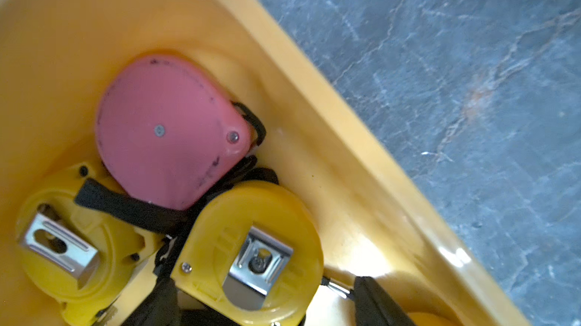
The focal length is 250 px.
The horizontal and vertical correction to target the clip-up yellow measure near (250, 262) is 0.5 centimeters to the left and 0.9 centimeters up.
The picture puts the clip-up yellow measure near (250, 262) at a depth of 9.7 centimeters.
